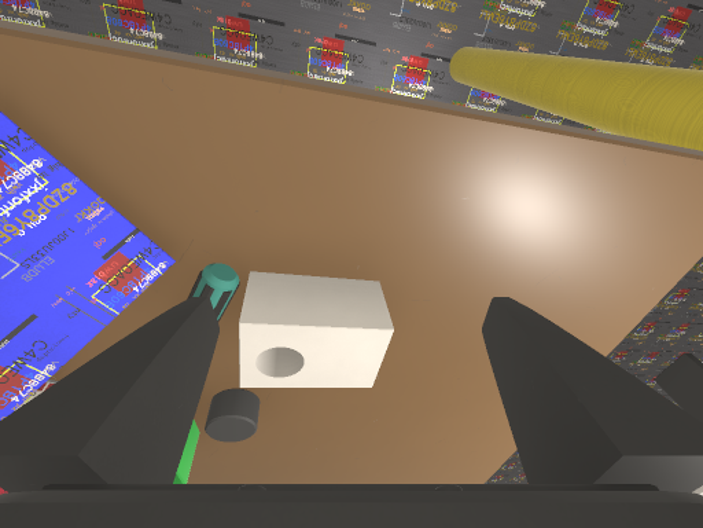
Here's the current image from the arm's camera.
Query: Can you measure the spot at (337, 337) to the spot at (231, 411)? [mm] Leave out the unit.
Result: 131
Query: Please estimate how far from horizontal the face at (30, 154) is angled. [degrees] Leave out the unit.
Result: 40
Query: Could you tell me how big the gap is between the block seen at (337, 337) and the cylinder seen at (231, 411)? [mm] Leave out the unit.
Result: 66
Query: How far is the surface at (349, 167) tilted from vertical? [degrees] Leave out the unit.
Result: 90
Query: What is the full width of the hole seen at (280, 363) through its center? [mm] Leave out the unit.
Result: 28
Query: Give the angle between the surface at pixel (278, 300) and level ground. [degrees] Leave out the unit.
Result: 90
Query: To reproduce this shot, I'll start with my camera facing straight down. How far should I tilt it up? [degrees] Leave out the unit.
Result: 37
